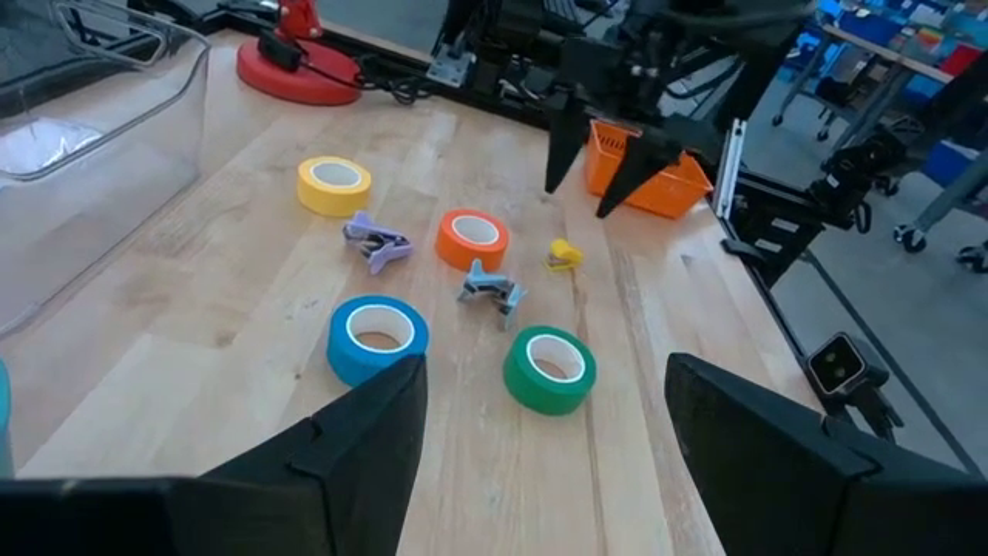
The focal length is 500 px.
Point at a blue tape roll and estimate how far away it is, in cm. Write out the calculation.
Pixel: (372, 314)
Endpoints: (328, 354), (417, 312)
Span in pixels = sqrt((417 - 328)^2 + (354 - 312)^2) = 98 px
Actual span: about 6.3 cm
Depth = focal length * actual span / span in pixels = 500 * 6.3 / 98 = 32.1 cm
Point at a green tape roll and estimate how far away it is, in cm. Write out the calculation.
Pixel: (550, 365)
Endpoints: (509, 351), (589, 391)
Span in pixels = sqrt((589 - 509)^2 + (391 - 351)^2) = 89 px
Actual span: about 6.0 cm
Depth = focal length * actual span / span in pixels = 500 * 6.0 / 89 = 33.7 cm
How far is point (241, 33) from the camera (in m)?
0.69
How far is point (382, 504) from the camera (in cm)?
7.8
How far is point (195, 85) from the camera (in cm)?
35.7
